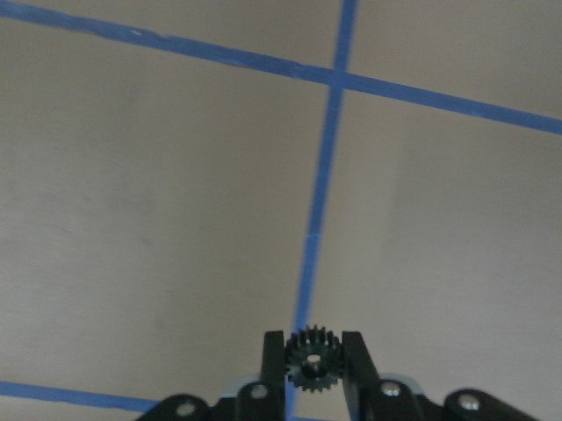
- distance from camera to point (191, 165)? In centimeters, please. No need to be exact. Answer in JSON.
- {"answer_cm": 26}
- what depth is point (373, 319) at
In centimeters, please. No need to be exact. Answer in JSON.
- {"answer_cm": 28}
- What's the camera's distance to point (102, 274)? In centimeters, please. No need to be exact. Answer in JSON.
- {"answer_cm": 26}
- Give me the range from the camera to point (445, 334). In centimeters, please. No need to be exact. Answer in JSON.
- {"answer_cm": 29}
- What's the distance from my viewpoint to point (217, 254)? In centimeters, please. No need to be exact. Answer in JSON.
- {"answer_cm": 27}
- Please tell me the depth of point (335, 342) as seen from the camera. In centimeters, please. No need to be exact. Answer in JSON.
- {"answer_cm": 15}
- Let me check the distance from point (373, 319) to point (102, 274). In centimeters, please. No need to be exact. Answer in JSON.
- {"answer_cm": 18}
- Where along the depth axis is point (243, 158), counting from the camera? In centimeters, please. No need to be exact. Answer in JSON.
- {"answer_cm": 26}
